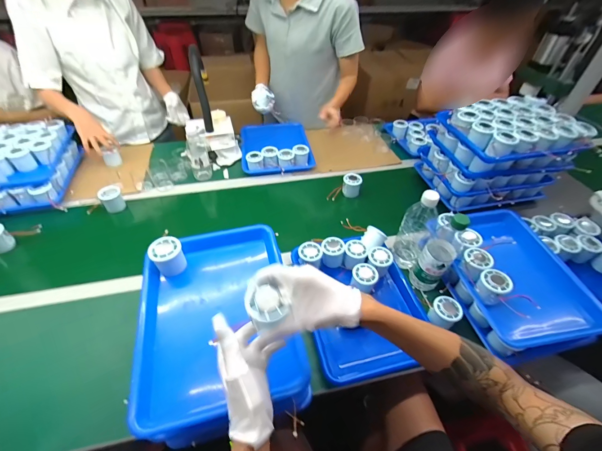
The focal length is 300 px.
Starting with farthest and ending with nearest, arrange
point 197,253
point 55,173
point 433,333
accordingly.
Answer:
point 55,173 → point 197,253 → point 433,333

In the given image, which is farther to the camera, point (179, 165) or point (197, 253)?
point (179, 165)

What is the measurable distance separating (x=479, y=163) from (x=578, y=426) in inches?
23.96

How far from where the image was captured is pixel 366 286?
0.654m

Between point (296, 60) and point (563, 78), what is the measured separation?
0.948 metres

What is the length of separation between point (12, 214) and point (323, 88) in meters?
1.067

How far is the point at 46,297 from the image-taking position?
765 mm

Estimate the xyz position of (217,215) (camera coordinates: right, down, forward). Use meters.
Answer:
(-0.320, -0.038, 1.135)

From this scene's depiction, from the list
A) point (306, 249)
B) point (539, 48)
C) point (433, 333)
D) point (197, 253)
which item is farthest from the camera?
point (539, 48)

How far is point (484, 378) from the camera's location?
36.4 cm

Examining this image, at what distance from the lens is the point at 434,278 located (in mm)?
651

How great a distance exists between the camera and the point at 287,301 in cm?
36.1

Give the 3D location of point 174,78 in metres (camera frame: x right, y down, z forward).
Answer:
(-0.917, -1.061, 2.142)

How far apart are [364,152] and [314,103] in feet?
0.914

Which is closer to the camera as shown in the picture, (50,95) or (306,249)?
(306,249)

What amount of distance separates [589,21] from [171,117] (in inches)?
60.42

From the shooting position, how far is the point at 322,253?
0.712m

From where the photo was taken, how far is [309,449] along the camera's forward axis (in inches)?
24.07

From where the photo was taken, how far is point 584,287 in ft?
2.043

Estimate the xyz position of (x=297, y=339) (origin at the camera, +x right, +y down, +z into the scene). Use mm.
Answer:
(-6, 182, 470)

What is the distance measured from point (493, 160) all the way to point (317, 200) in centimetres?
66.8

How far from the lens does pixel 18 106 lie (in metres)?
1.161

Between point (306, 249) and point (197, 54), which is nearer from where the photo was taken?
point (306, 249)
